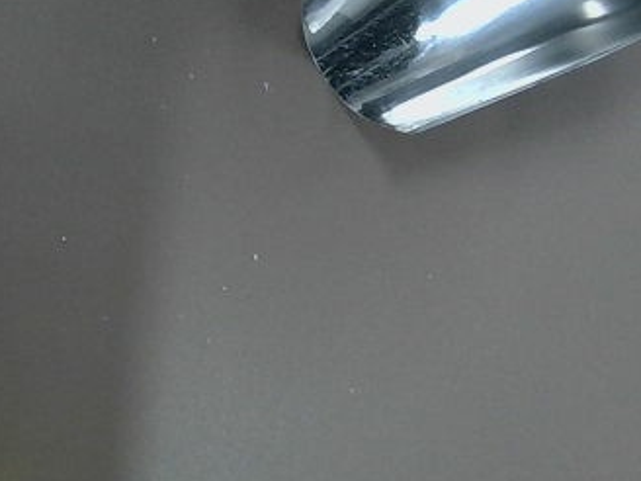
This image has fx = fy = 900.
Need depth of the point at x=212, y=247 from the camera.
33.1 cm, roughly.
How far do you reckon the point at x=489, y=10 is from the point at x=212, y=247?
About 12.9 cm, straight-line.
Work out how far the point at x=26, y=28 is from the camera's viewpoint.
About 32.1 cm.
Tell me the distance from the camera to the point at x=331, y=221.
It's 33.1 cm away.
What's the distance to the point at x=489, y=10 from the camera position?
I'd say 30.5 cm.
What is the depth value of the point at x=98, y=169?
The depth is 32.7 cm.
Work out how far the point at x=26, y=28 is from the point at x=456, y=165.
Around 16.4 cm, point to point.
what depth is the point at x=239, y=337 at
Roughly 33.4 cm.
